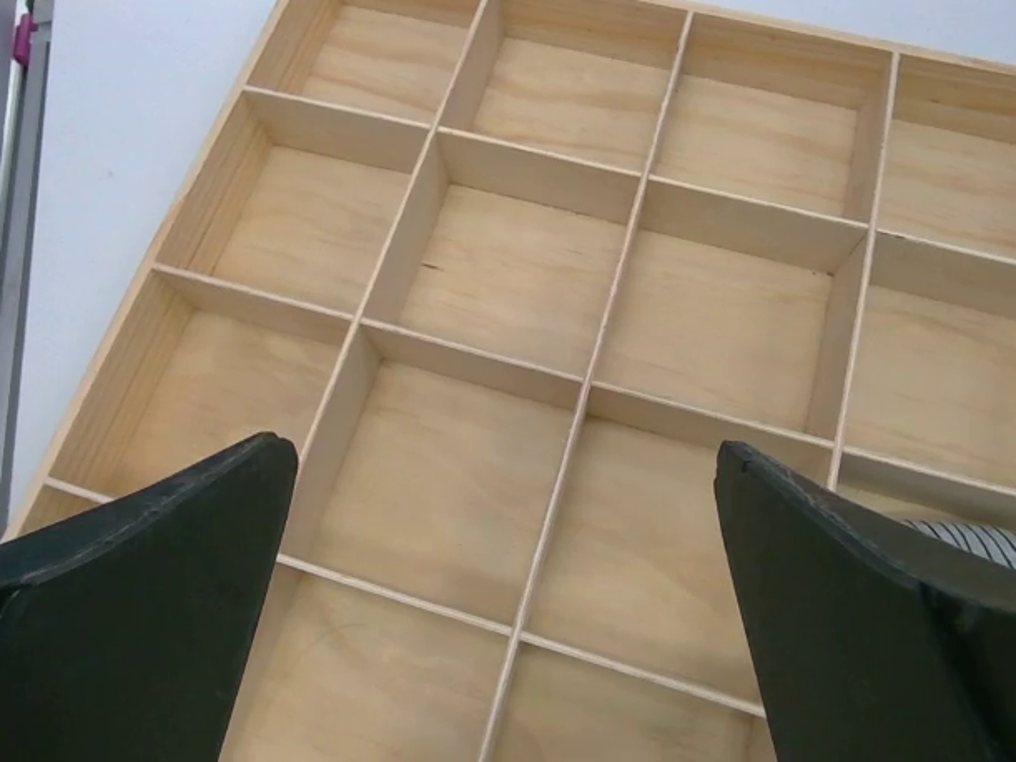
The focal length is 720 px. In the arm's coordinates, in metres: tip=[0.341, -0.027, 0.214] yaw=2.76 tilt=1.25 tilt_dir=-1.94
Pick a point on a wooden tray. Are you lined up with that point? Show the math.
Wooden tray: at (589, 228)
Going straight down, the gripper lands at: (530, 563)
Gap right in the picture ≈ 0.032 m
Gap up in the picture ≈ 0.176 m
Picture right, in the arm's axes = (cos(yaw), sin(yaw)) = (cos(2.76), sin(2.76)) = (-0.928, 0.372)
Picture up, in the arm's axes = (-sin(yaw), cos(yaw)) = (-0.372, -0.928)
Move = gap right · picture right + gap up · picture up = 0.032 · (-0.928, 0.372) + 0.176 · (-0.372, -0.928) = (-0.095, -0.151) m
New position = tip + move = (0.341, -0.027) + (-0.095, -0.151) = (0.246, -0.178) m
Distance to move = √((-0.095)² + (-0.151)²) = 0.178 m
Lined up (within 0.02 m)? 0.178 ≥ 0.02, so no
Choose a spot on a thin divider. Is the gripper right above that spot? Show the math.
Thin divider: at (644, 180)
Going straight down, the gripper lands at: (530, 563)
Gap right in the picture ≈ 0.056 m
Gap up in the picture ≈ 0.175 m
Picture right, in the arm's axes = (cos(yaw), sin(yaw)) = (cos(2.76), sin(2.76)) = (-0.928, 0.372)
Picture up, in the arm's axes = (-sin(yaw), cos(yaw)) = (-0.372, -0.928)
Move = gap right · picture right + gap up · picture up = 0.056 · (-0.928, 0.372) + 0.175 · (-0.372, -0.928) = (-0.117, -0.142) m
New position = tip + move = (0.341, -0.027) + (-0.117, -0.142) = (0.224, -0.169) m
Distance to move = √((-0.117)² + (-0.142)²) = 0.184 m
Lined up (within 0.02 m)? 0.184 ≥ 0.02, so no
